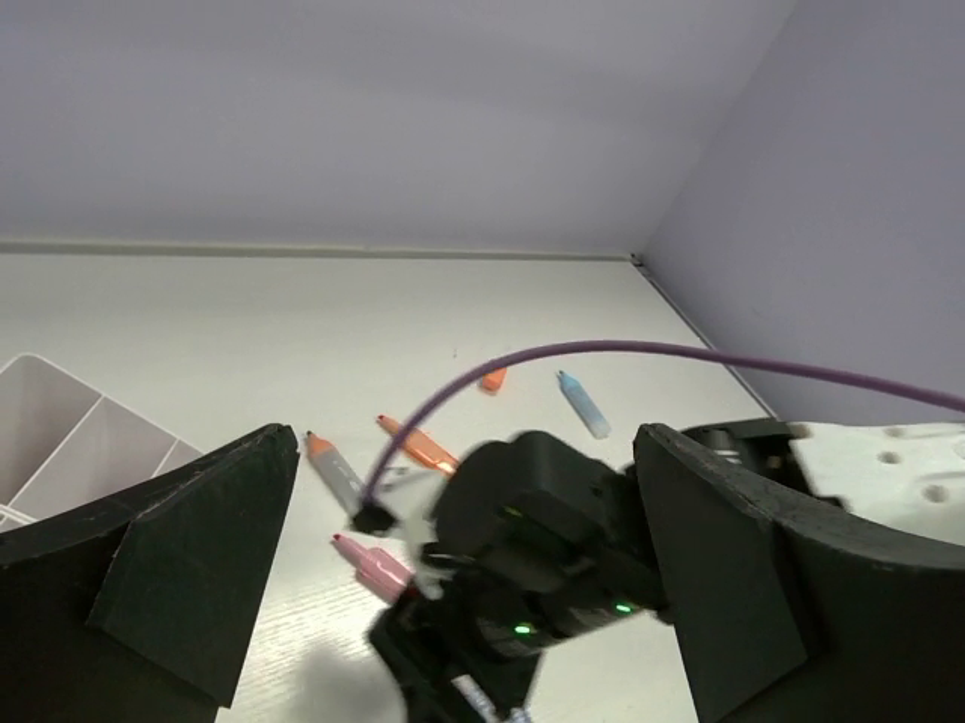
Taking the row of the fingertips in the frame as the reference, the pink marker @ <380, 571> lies below it.
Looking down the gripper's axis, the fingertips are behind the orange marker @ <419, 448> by 8.9 inches.
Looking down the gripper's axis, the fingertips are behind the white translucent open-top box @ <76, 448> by 4.5 inches.
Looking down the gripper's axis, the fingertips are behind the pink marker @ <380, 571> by 3.7 inches.
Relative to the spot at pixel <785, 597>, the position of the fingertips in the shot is higher.
